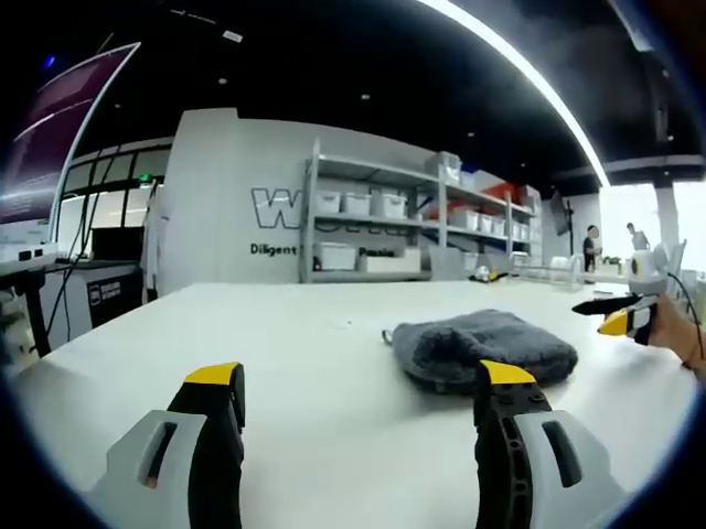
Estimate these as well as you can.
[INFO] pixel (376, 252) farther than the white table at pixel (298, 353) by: 2.72 m
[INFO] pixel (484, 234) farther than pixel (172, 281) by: 1.03 m
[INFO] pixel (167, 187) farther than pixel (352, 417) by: 1.68 m
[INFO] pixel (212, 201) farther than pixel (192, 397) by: 2.09 m
